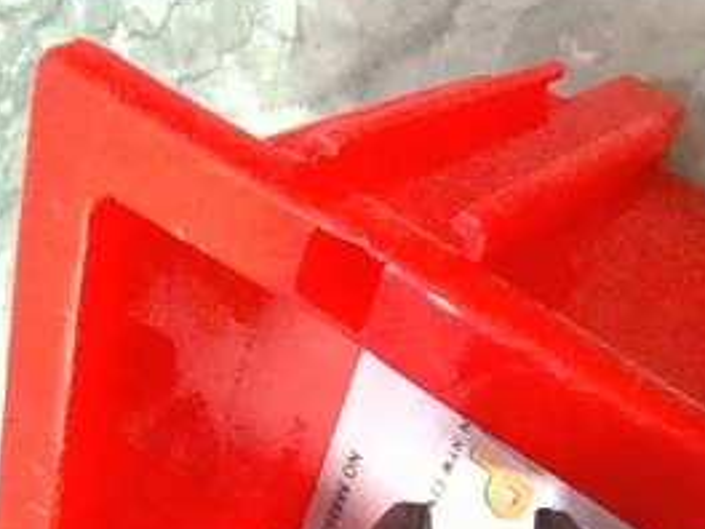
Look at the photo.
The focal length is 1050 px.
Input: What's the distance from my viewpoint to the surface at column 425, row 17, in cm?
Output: 16.3
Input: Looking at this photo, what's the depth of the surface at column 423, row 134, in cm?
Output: 10.8
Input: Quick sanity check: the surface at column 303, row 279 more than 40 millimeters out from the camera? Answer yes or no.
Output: Yes
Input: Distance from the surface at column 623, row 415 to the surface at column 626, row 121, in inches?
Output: 2.4
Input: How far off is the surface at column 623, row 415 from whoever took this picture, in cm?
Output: 8.1
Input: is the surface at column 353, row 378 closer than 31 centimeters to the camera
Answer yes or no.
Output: Yes
